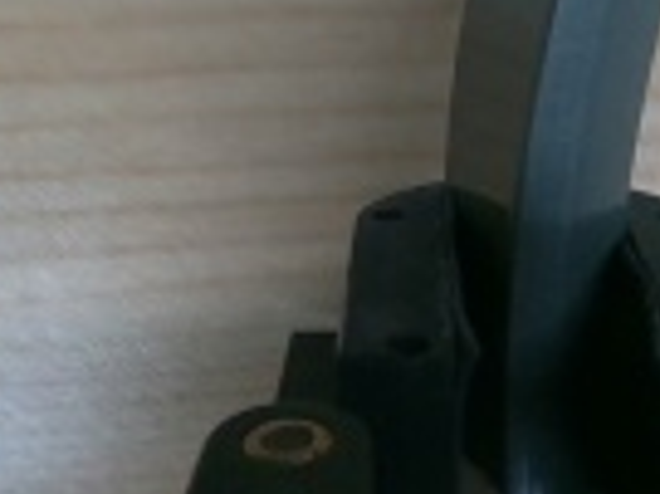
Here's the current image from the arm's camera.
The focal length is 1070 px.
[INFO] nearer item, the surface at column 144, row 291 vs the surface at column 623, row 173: the surface at column 623, row 173
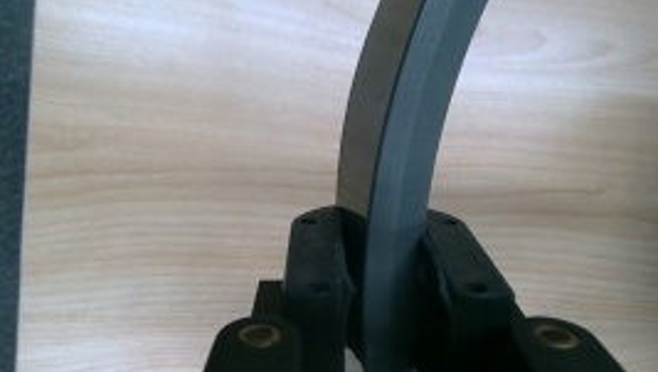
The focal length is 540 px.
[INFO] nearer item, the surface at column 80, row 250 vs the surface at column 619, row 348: the surface at column 80, row 250
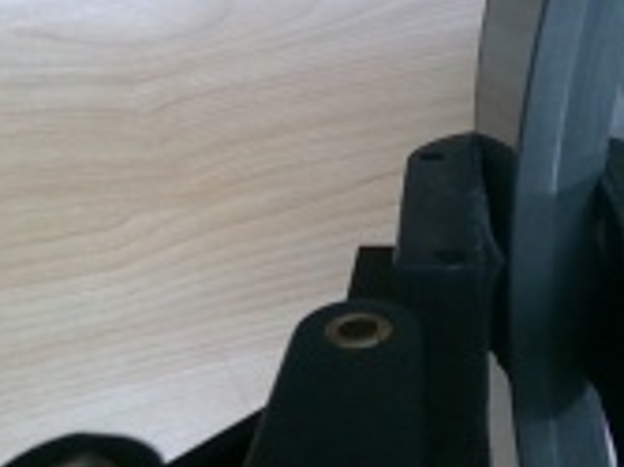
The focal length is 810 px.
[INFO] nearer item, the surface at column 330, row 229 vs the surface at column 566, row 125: the surface at column 566, row 125
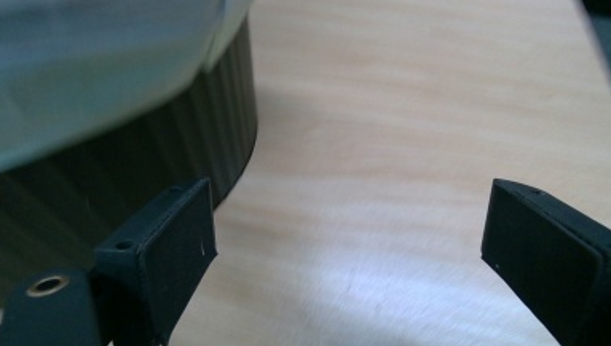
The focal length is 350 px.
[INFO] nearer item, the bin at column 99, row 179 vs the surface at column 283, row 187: the bin at column 99, row 179
